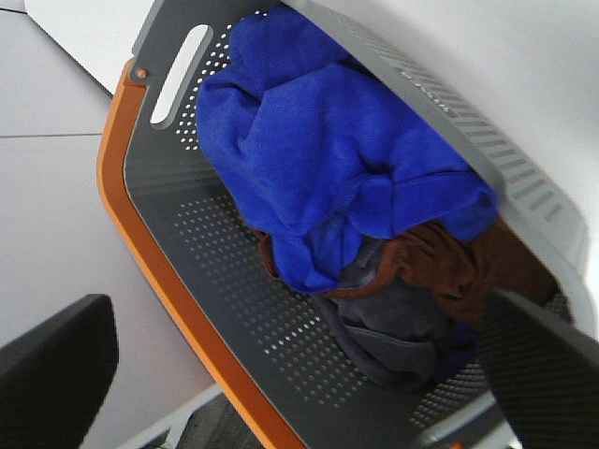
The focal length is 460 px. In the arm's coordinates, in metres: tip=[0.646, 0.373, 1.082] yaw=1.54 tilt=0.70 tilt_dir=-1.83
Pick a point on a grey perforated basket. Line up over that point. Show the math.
Grey perforated basket: pixel (256, 332)
Going straight down, the gripper lands at: (539, 188)
Offset right in the picture ≈ -0.206 m
Offset up in the picture ≈ -0.155 m
Picture right, in the arm's axes = (cos(yaw), sin(yaw)) = (cos(1.54), sin(1.54)) = (0.031, 1.000)
Picture up, in the arm's axes = (-sin(yaw), cos(yaw)) = (-1.000, 0.031)
Move = offset right * picture right + offset up * picture up = -0.206 * (0.031, 1.000) + (-0.155) * (-1.000, 0.031) = (0.149, -0.211) m
New position = tip + move = (0.646, 0.373) + (0.149, -0.211) = (0.795, 0.162) m
Length of the move = sqrt(0.149^2 + (-0.211)^2) = 0.258 m
Lined up already (within 0.02 m)? 0.258 >= 0.02, so no
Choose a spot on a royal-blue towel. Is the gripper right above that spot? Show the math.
Royal-blue towel: pixel (328, 163)
Going straight down, the gripper lands at: (539, 188)
Offset right in the picture ≈ -0.170 m
Offset up in the picture ≈ 0.004 m
Picture right, in the arm's axes = (cos(yaw), sin(yaw)) = (cos(1.54), sin(1.54)) = (0.031, 1.000)
Picture up, in the arm's axes = (-sin(yaw), cos(yaw)) = (-1.000, 0.031)
Move = offset right * picture right + offset up * picture up = -0.170 * (0.031, 1.000) + 0.004 * (-1.000, 0.031) = (-0.009, -0.170) m
New position = tip + move = (0.646, 0.373) + (-0.009, -0.170) = (0.637, 0.203) m
Length of the move = sqrt((-0.009)^2 + (-0.170)^2) = 0.170 m
Lined up (within 0.02 m)? 0.170 >= 0.02, so no
